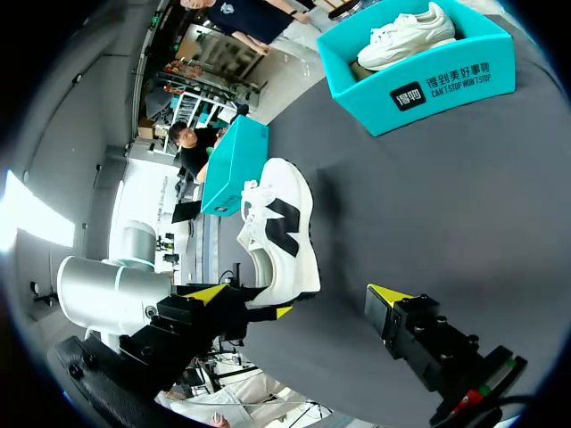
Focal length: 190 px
1. Which lies at the greater depth: the spot at (328, 286) or the spot at (418, 249)?
The spot at (328, 286)
2. checking depth order, the spot at (187, 253) or the spot at (148, 135) nearer the camera?
The spot at (187, 253)
3. What's the distance to the spot at (359, 148) from the camera position?
37.0 centimeters
4. Does the spot at (239, 87) or the spot at (401, 119) sit farther from the camera?
The spot at (239, 87)
